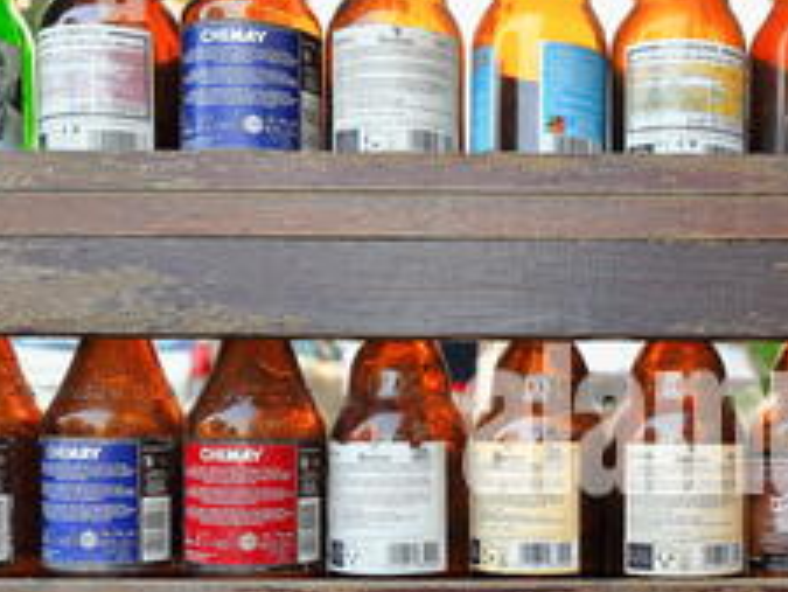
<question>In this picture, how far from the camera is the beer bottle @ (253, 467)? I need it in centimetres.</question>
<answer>I'd say 78.4 centimeters.</answer>
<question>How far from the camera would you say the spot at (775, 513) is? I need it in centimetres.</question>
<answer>It's about 81.7 centimeters away.</answer>
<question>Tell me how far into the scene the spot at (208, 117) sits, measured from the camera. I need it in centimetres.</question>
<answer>Close to 78.2 centimeters.</answer>
